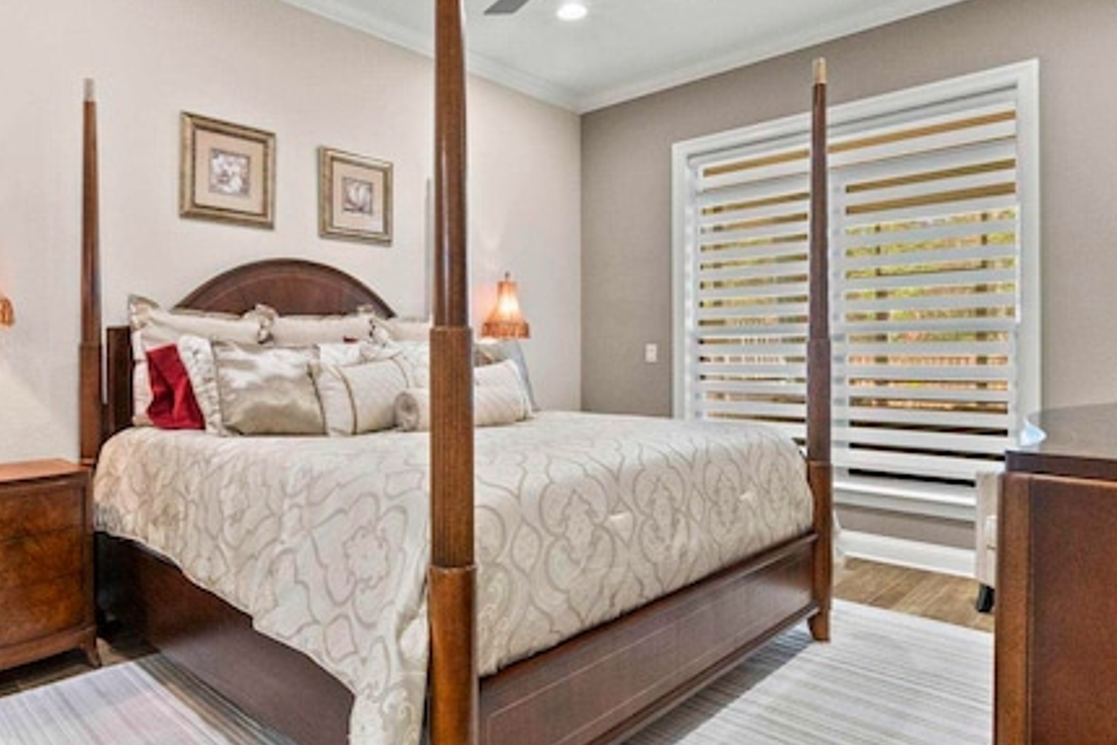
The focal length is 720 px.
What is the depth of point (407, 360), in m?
3.006
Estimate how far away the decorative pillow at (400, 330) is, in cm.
363.7
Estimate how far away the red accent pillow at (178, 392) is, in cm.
282.8
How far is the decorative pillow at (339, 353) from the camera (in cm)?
293.2
